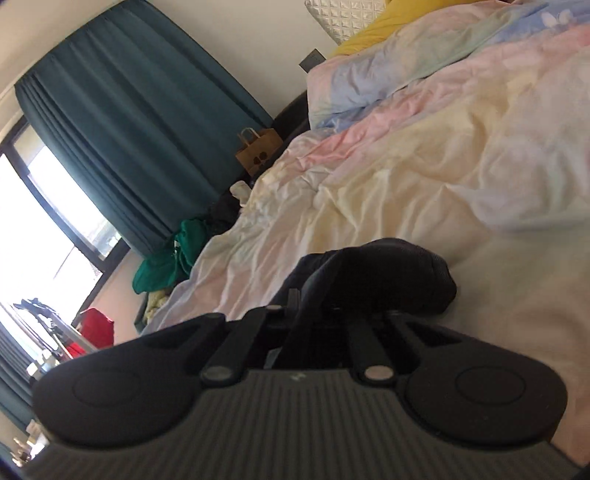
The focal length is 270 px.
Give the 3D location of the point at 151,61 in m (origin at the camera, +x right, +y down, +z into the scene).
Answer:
(-1.053, -1.189, 1.465)

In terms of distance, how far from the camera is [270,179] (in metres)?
0.707

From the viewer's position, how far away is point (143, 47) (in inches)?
55.94

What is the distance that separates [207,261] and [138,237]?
117.6 cm

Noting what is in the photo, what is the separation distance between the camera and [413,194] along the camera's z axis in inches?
10.20

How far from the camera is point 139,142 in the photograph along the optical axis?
4.765ft

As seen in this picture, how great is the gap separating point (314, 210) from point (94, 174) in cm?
153.9

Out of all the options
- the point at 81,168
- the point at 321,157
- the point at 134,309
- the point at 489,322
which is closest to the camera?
the point at 489,322

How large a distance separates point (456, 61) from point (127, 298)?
196.0 centimetres

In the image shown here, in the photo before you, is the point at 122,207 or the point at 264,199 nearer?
the point at 264,199

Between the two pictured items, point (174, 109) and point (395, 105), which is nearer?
point (395, 105)

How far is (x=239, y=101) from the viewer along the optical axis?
1.811 meters

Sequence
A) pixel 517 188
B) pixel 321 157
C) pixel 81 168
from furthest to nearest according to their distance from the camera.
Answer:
pixel 81 168
pixel 321 157
pixel 517 188

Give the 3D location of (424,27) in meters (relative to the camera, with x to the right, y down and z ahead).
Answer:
(0.287, -0.466, 0.461)

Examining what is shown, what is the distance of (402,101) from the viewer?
0.452 meters

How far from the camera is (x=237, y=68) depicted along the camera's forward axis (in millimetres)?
1652

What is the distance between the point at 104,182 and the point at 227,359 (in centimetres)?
175.4

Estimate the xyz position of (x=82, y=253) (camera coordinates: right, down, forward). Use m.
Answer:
(-1.455, 0.162, 1.407)

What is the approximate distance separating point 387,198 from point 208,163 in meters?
1.612

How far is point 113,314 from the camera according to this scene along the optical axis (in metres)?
1.431

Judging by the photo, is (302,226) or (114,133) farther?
(114,133)

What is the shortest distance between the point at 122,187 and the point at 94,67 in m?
0.950

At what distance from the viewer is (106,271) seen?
1.466m
